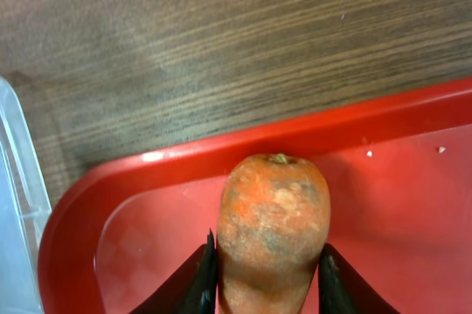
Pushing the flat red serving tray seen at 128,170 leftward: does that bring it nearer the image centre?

No.

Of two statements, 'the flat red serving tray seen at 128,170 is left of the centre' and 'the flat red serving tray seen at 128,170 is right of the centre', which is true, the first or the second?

The first.

